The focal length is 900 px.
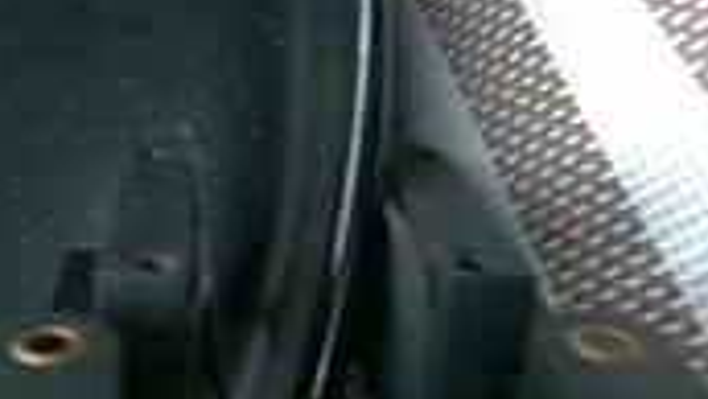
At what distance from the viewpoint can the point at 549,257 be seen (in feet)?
0.339

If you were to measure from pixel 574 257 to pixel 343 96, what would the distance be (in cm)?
3.3

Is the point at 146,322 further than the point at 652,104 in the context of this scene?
No

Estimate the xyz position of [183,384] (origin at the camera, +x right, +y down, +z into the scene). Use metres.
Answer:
(-0.014, 0.015, 0.072)

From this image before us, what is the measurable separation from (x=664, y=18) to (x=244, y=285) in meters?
0.053

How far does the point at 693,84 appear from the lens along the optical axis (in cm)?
9.8

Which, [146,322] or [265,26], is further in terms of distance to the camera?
[265,26]

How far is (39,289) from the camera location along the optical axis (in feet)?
0.471

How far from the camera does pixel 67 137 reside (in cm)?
15.3

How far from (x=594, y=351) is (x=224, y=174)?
52mm

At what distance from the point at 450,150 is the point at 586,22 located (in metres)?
0.021

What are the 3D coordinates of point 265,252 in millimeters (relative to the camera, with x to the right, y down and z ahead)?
(-9, 5, 92)

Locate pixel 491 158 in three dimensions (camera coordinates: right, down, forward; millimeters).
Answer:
(16, -5, 110)

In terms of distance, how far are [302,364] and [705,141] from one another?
1.88 inches

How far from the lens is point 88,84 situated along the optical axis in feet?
0.498

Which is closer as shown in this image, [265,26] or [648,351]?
[648,351]

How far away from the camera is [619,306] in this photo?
9.7 centimetres

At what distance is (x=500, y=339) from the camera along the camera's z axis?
7.1 centimetres

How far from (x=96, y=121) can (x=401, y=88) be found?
5.8 cm

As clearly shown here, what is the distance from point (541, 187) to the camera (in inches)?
4.14

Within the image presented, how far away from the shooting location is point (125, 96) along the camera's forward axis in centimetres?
14.0
